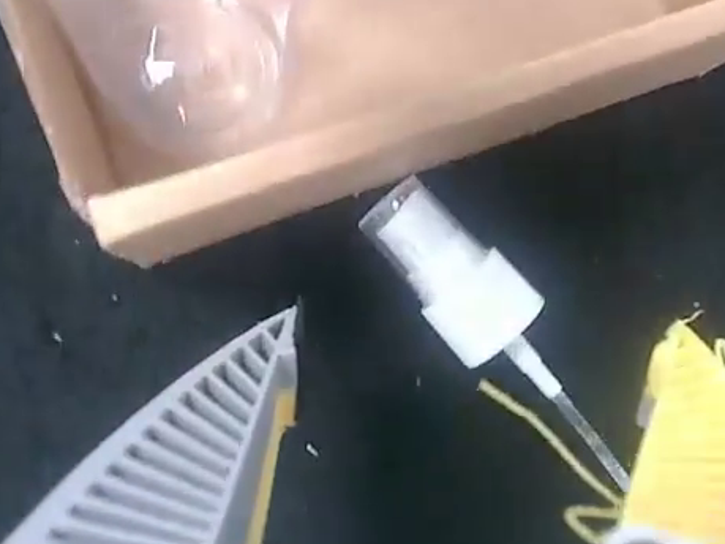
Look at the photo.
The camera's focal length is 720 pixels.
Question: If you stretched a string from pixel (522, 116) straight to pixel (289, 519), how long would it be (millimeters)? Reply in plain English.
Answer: In the real scene, pixel (522, 116) and pixel (289, 519) are separated by 102 millimeters, point to point.

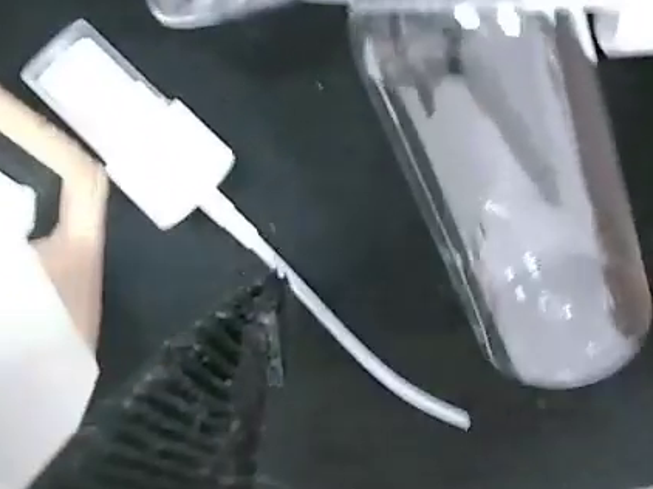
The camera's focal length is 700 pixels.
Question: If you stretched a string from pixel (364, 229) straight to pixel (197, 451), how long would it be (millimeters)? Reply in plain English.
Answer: In the real scene, pixel (364, 229) and pixel (197, 451) are separated by 95 millimeters, point to point.

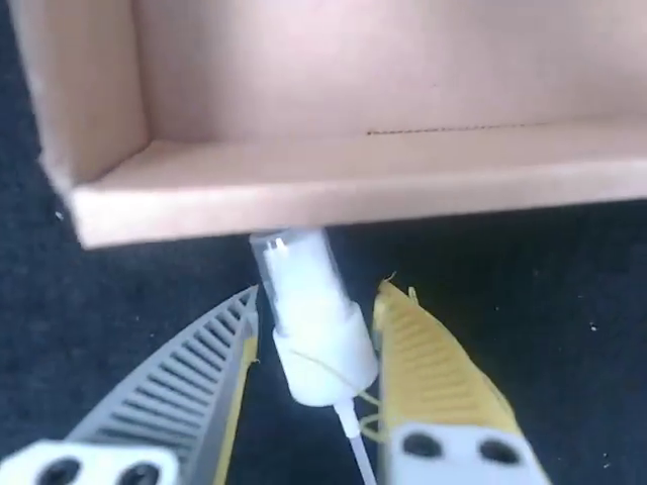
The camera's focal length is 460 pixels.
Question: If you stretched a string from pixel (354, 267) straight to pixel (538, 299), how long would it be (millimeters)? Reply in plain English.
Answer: In the real scene, pixel (354, 267) and pixel (538, 299) are separated by 58 millimeters, point to point.

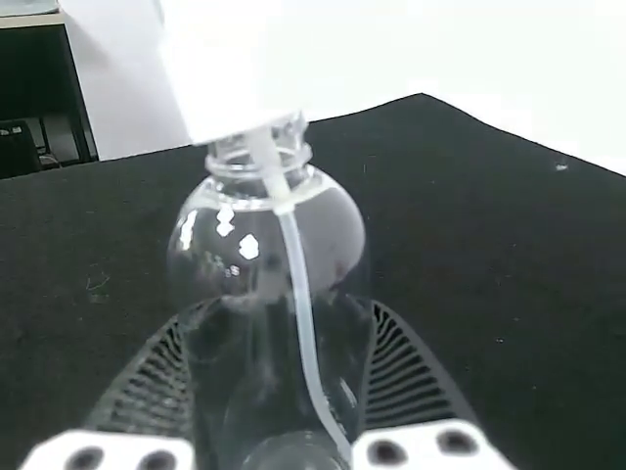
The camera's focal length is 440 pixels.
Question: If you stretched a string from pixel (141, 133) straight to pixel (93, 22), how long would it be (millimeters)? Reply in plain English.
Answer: In the real scene, pixel (141, 133) and pixel (93, 22) are separated by 365 millimeters, point to point.

